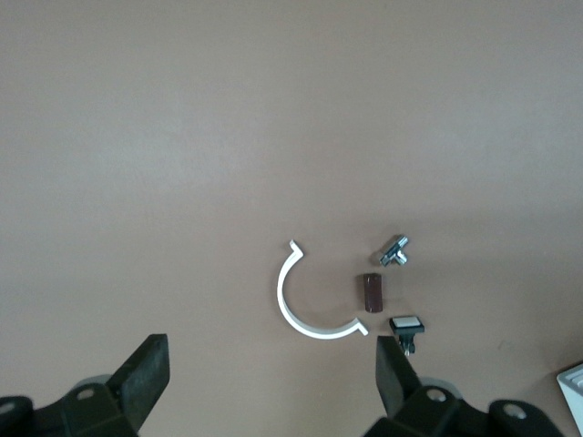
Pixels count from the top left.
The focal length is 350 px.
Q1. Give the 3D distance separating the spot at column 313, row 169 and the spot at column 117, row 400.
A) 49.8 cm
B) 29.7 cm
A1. A

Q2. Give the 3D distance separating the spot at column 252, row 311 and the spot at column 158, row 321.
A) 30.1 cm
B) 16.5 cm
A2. B

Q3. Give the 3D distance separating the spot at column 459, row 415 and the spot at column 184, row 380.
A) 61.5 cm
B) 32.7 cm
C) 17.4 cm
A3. A

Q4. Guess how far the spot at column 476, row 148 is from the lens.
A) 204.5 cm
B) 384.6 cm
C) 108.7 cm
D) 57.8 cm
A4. D

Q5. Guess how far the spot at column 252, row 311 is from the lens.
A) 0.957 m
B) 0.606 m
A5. B

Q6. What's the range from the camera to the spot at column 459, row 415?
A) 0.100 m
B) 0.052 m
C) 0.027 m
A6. A

